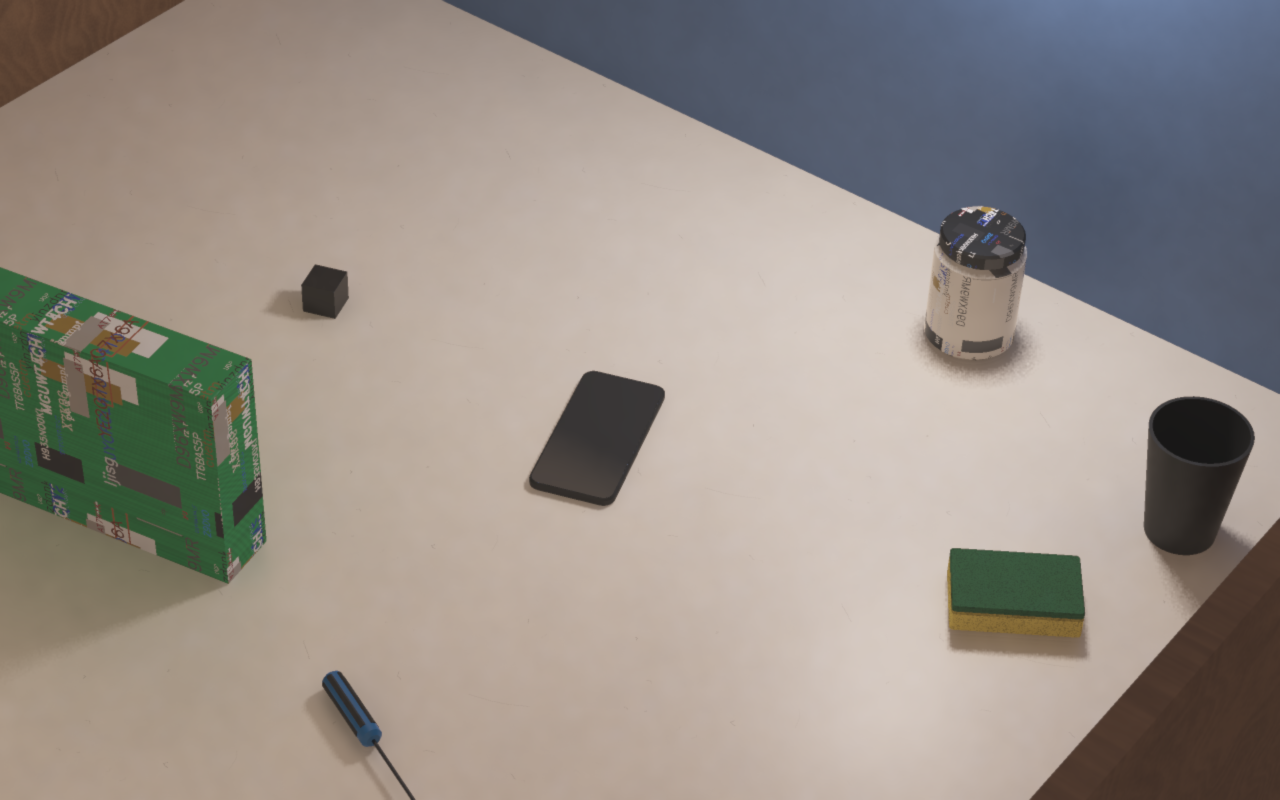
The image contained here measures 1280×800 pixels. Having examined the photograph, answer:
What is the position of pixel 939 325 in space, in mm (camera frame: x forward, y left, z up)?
(2299, -252, 63)

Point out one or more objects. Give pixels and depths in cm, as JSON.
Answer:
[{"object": "jar", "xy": [976, 283], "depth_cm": 225.2}, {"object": "phone", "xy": [597, 438], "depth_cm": 221.2}]

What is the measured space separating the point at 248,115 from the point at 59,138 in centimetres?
17.5

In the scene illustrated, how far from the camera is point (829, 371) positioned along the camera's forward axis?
229.6 centimetres

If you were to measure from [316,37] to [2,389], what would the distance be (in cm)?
69.7

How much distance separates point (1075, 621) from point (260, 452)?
26.06 inches

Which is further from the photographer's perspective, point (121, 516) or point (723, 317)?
point (723, 317)

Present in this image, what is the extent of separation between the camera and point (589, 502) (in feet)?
7.097

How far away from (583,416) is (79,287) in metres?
0.466

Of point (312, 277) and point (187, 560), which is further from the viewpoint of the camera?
point (312, 277)

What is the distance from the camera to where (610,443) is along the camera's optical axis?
2208 millimetres

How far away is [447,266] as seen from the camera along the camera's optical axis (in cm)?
238.8

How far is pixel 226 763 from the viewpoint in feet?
6.397

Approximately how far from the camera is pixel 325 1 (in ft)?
8.858

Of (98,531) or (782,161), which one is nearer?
(98,531)

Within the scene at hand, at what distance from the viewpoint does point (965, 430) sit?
2245 mm

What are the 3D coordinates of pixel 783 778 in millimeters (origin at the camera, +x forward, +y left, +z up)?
(1955, -103, -271)

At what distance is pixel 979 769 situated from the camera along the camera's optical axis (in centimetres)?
196.7
